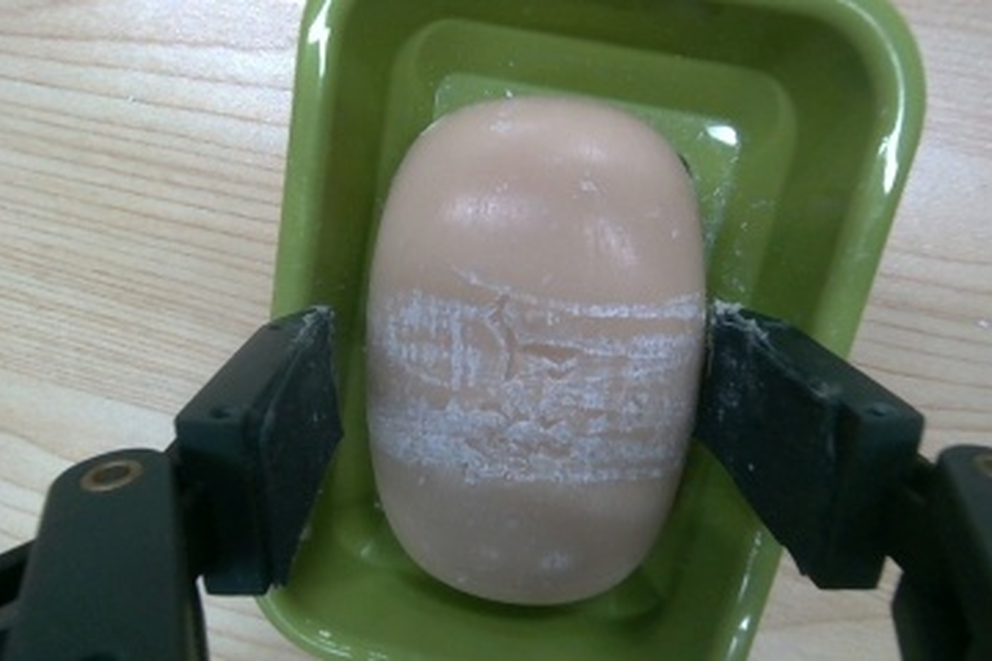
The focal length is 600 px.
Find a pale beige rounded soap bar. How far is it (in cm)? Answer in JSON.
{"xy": [533, 309], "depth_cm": 7.6}
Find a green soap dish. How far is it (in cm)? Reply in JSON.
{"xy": [772, 84], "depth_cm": 10.5}
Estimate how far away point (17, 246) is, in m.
0.139
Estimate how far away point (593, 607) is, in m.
0.124
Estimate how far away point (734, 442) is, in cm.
8.5
